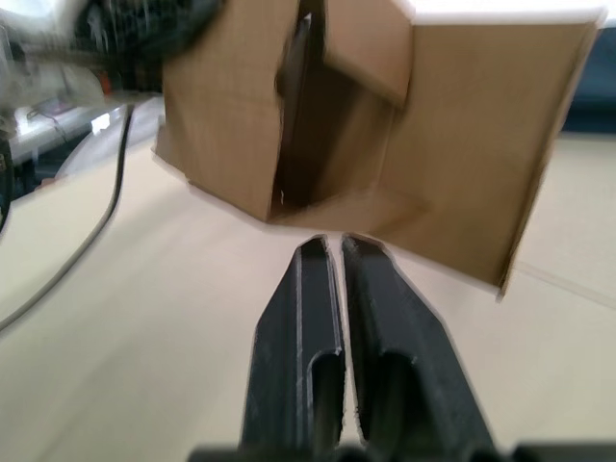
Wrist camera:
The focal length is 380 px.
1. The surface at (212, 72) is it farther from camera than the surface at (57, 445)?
no
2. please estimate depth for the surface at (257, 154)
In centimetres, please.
12 cm
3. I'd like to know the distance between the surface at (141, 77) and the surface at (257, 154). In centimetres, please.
7 cm
